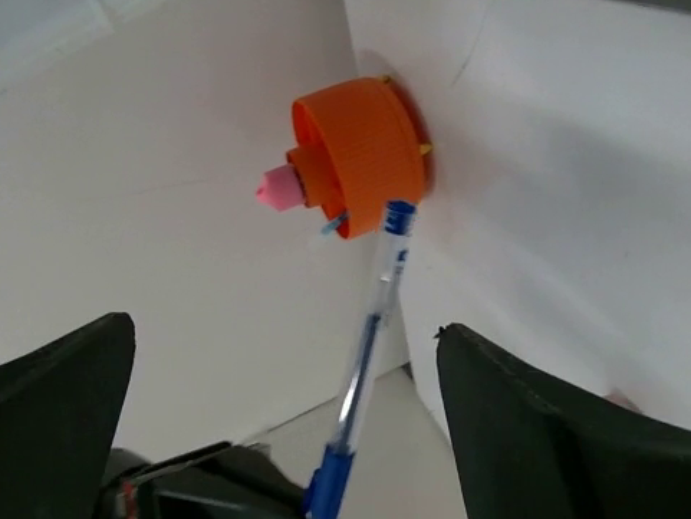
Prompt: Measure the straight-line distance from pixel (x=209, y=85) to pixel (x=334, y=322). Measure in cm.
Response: 42.7 centimetres

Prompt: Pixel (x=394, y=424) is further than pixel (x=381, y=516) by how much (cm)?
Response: 12.6 centimetres

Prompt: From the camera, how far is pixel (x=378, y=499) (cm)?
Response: 85.2 centimetres

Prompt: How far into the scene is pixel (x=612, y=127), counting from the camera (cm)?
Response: 30.4 centimetres

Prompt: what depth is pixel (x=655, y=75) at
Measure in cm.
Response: 26.7 centimetres

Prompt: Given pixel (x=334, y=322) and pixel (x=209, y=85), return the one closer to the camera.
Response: Pixel (x=209, y=85)

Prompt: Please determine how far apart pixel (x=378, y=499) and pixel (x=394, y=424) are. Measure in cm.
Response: 13.8 centimetres

